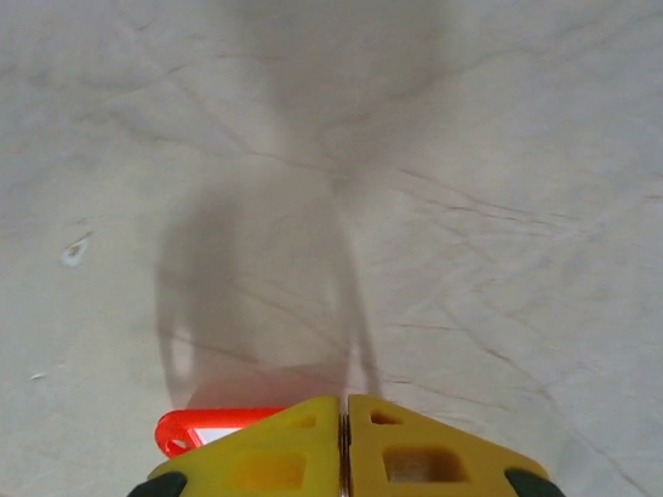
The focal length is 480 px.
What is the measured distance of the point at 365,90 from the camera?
109 mm

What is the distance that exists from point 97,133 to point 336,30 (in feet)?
0.220

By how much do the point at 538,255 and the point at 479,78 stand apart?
0.041 meters

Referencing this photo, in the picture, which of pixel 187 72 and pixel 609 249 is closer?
pixel 609 249

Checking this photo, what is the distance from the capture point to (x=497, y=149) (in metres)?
0.103

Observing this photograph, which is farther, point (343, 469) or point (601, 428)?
point (601, 428)

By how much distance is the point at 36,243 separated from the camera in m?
0.128

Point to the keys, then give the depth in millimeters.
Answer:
(203, 427), 114 millimeters

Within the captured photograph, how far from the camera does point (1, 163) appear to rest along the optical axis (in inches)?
5.12

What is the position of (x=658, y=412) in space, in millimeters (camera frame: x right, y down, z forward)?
(67, 34, 96)

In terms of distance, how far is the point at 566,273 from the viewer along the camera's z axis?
0.100 metres

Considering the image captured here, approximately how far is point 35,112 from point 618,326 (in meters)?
0.152

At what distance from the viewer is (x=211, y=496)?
2.35 inches

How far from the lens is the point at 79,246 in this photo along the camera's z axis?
125mm

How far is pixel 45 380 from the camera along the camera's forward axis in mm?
127

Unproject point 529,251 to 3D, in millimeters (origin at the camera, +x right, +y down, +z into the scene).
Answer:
(42, 1, 102)

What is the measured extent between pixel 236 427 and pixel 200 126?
0.073 meters

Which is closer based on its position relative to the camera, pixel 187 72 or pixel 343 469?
pixel 343 469
